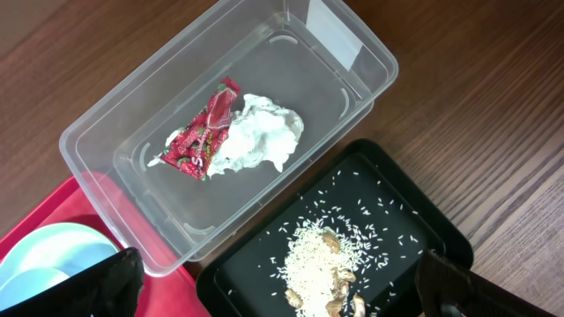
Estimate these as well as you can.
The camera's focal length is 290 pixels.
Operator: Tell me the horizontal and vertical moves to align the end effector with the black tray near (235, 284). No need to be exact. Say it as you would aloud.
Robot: left two inches, down nine inches
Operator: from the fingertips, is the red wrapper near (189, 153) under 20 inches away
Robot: yes
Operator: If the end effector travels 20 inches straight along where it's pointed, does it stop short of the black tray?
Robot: no
